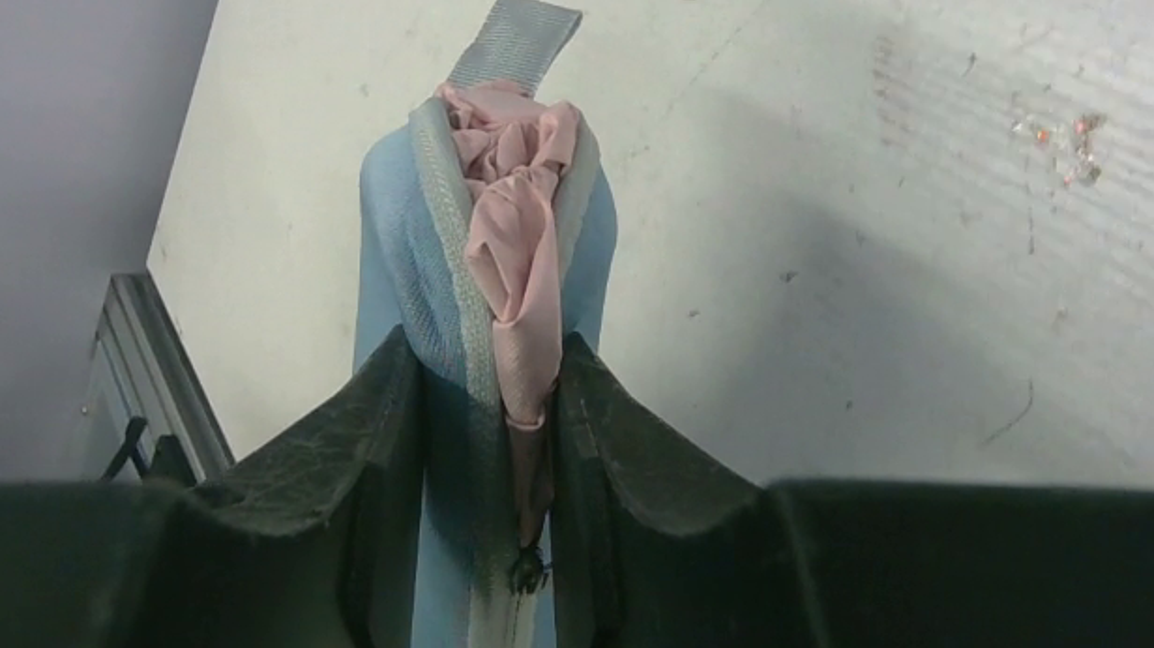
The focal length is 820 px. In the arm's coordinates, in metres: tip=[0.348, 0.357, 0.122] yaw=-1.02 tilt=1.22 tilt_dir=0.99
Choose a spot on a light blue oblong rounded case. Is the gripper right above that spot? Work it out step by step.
Light blue oblong rounded case: at (386, 259)
Going straight down, the gripper lands at: (802, 350)
Gap right in the picture ≈ -0.002 m
Gap up in the picture ≈ 0.014 m
Picture right, in the arm's axes = (cos(yaw), sin(yaw)) = (cos(-1.02), sin(-1.02)) = (0.523, -0.852)
Picture up, in the arm's axes = (-sin(yaw), cos(yaw)) = (0.852, 0.523)
Move = gap right × picture right + gap up × picture up = -0.002 × (0.523, -0.852) + 0.014 × (0.852, 0.523) = (0.011, 0.009) m
Goal = tip + move = (0.348, 0.357) + (0.011, 0.009) = (0.359, 0.366) m
Distance to move = √(0.011² + 0.009²) = 0.014 m
Lined up (within 0.02 m)? 0.014 < 0.02, so yes
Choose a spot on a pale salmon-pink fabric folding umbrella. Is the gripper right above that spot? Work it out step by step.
Pale salmon-pink fabric folding umbrella: at (523, 201)
Going straight down, the gripper lands at: (802, 350)
Gap right in the picture ≈ 0.023 m, after correcting for the viewing angle (in raw pixels, the point is left of the landing spot)
Gap up in the picture ≈ 0.021 m
Picture right, in the arm's axes = (cos(yaw), sin(yaw)) = (cos(-1.02), sin(-1.02)) = (0.523, -0.852)
Picture up, in the arm's axes = (-sin(yaw), cos(yaw)) = (0.852, 0.523)
Move = gap right × picture right + gap up × picture up = 0.023 × (0.523, -0.852) + 0.021 × (0.852, 0.523) = (0.030, -0.009) m
Goal = tip + move = (0.348, 0.357) + (0.030, -0.009) = (0.378, 0.348) m
Distance to move = √(0.030² + (-0.009)²) = 0.031 m
Lined up (within 0.02 m)? 0.031 ≥ 0.02, so no
